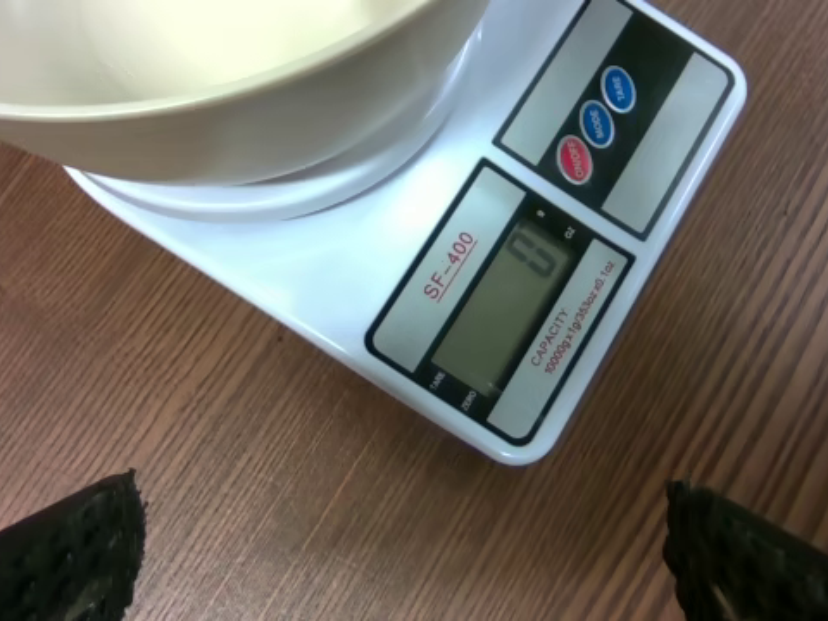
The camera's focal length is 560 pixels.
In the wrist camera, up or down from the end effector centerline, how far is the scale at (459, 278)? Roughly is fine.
up: 9 mm
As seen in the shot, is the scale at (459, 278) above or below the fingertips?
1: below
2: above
2
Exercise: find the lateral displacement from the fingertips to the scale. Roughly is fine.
right: 13 mm
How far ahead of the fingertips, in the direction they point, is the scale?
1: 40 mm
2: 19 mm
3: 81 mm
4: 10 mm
3
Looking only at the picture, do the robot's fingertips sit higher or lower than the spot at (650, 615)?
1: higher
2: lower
1
